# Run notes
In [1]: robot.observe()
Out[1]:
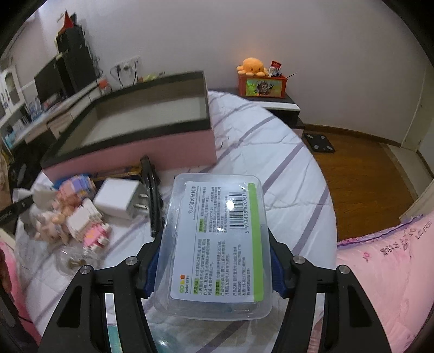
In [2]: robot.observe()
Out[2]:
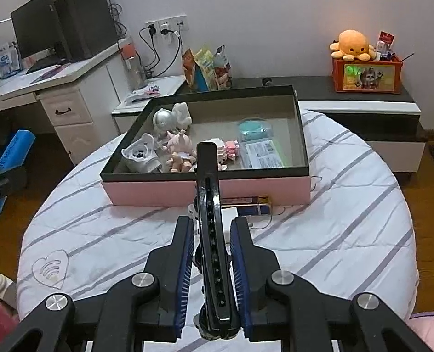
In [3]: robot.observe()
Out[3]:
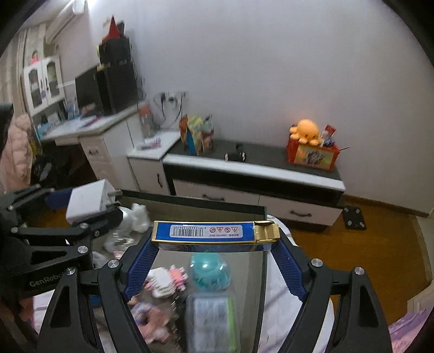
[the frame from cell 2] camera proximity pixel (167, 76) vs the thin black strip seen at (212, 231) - the thin black strip seen at (212, 231)
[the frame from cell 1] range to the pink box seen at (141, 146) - 16 cm
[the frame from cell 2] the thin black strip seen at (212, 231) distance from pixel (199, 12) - 145 cm
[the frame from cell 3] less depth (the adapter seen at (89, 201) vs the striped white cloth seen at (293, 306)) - the adapter
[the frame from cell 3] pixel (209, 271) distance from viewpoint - 20 cm
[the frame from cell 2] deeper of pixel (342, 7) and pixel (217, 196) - pixel (342, 7)
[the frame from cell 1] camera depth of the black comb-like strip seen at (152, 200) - 16 cm
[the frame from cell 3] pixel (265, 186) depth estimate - 96 cm
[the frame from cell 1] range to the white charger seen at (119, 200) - 15 cm
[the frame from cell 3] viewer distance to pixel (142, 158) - 106 cm
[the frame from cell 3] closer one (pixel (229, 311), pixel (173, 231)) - pixel (173, 231)
